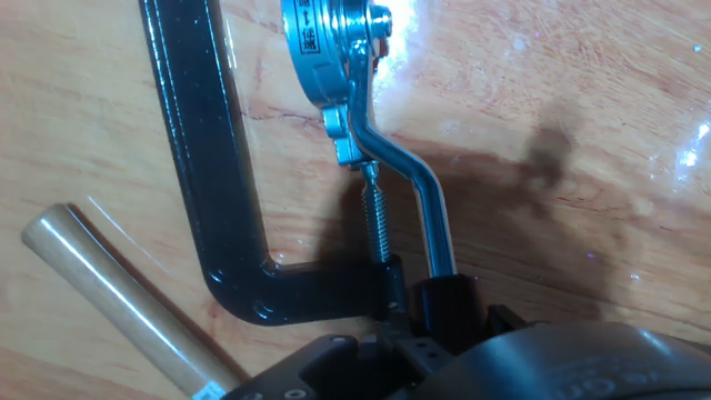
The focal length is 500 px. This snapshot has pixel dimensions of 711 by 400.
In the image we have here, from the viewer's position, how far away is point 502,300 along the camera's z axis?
0.356m

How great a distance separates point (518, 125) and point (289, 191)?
0.517ft

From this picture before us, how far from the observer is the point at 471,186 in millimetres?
338

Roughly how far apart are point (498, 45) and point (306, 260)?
0.190 m

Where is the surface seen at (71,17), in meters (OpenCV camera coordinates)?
(-0.180, -0.114, 0.312)

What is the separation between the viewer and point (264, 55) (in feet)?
1.044

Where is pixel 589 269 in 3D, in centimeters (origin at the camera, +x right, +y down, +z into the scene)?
(15.8, 4.7, 35.1)

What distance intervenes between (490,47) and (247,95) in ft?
0.518

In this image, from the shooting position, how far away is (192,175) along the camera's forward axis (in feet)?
1.066

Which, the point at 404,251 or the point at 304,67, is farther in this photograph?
the point at 404,251

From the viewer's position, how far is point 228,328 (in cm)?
36.0

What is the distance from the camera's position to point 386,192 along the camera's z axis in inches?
13.31

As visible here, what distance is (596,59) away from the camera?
32.1 centimetres

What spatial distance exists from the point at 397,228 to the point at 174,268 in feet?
0.514

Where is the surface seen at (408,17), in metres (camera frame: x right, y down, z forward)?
(0.028, -0.115, 0.314)

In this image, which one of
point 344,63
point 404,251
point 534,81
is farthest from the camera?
point 404,251

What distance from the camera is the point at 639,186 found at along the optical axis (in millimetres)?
338

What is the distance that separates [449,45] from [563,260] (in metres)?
0.166

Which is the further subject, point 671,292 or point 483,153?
point 671,292

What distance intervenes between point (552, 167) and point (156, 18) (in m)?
0.267

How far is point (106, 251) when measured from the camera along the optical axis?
0.336m

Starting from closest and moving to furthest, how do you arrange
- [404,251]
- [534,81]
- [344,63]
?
1. [344,63]
2. [534,81]
3. [404,251]

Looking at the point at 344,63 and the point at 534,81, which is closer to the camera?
the point at 344,63
